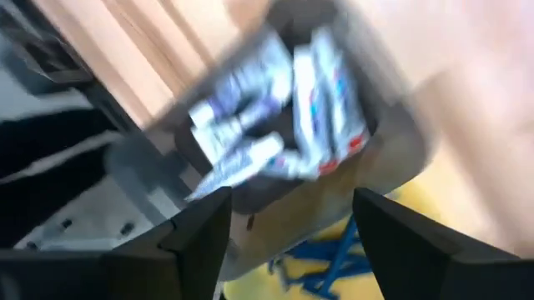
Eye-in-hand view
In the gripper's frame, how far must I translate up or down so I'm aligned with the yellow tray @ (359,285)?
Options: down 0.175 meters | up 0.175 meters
down 0.175 meters
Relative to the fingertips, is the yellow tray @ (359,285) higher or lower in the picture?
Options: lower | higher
lower
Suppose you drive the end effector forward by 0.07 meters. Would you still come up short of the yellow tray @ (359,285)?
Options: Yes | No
Yes
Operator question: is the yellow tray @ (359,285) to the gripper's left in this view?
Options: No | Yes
No
